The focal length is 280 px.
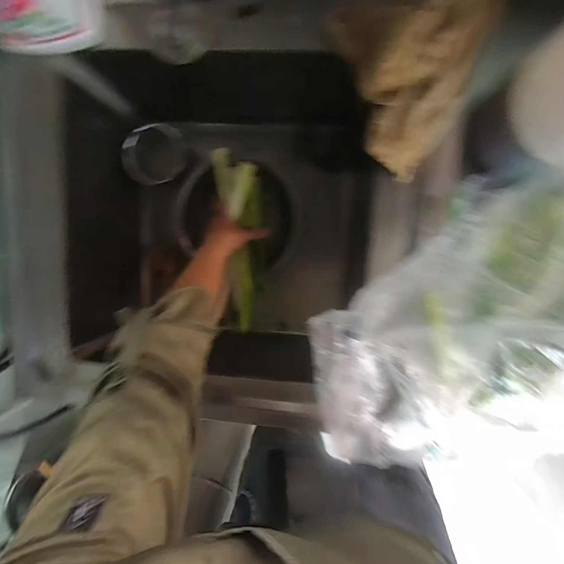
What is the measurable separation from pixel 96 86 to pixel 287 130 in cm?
34.2

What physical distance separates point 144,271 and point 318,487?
0.582m

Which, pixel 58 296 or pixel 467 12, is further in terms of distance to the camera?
pixel 58 296

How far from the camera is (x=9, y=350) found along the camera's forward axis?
48.9 centimetres

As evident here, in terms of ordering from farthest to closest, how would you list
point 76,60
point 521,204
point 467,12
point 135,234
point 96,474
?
point 135,234, point 76,60, point 521,204, point 467,12, point 96,474

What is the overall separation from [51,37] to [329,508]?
0.773 m

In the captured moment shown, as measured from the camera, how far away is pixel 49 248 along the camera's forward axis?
0.499m

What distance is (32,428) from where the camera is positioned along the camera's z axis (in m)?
0.561

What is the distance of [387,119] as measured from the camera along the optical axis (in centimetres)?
37.3

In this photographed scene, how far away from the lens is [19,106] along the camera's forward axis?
42.7cm

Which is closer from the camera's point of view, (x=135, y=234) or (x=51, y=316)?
(x=51, y=316)

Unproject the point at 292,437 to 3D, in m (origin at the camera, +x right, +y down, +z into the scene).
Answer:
(0.022, 0.311, 0.562)

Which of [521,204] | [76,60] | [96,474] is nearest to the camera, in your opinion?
[96,474]

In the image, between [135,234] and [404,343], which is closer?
[404,343]

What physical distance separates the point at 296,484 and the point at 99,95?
2.544 feet

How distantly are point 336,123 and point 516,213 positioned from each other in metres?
0.343

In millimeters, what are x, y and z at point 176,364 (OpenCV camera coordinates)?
(-120, 94, 320)

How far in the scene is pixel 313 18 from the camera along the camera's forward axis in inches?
15.11

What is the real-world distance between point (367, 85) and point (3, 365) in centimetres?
74.2

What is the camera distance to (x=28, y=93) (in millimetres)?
431

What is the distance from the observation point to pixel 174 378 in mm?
313

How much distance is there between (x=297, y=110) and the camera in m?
0.529

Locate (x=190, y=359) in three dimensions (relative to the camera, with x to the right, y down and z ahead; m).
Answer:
(-0.111, 0.095, 0.340)
